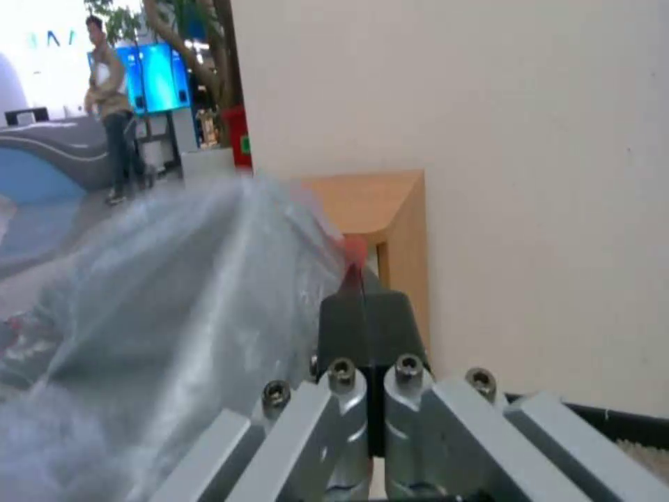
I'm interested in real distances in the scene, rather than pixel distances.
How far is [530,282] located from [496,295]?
6.9 cm

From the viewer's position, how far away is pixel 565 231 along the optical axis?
661mm

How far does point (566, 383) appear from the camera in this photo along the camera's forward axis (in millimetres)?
741

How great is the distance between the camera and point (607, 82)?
0.579 m

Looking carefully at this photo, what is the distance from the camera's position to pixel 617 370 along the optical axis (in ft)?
2.287

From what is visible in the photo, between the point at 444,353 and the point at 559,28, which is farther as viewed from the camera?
the point at 444,353

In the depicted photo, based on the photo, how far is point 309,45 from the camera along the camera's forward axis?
732 millimetres

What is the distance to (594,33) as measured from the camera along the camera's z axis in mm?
567

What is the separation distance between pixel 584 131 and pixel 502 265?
0.236 meters

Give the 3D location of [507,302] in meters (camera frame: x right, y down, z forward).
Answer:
(0.377, 0.081, 0.736)

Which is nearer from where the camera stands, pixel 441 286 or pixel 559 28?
pixel 559 28

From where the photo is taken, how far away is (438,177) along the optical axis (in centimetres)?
71.3

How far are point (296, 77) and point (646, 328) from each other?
813 mm

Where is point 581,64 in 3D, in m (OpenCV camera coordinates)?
(0.430, -0.246, 0.584)

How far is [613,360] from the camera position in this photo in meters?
0.694

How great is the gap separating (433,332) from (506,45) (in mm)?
477

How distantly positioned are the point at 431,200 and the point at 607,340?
0.417m

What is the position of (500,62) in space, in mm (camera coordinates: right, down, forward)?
(307, -265, 623)

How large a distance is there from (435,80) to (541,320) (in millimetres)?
443

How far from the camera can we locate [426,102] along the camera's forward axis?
68.3 centimetres
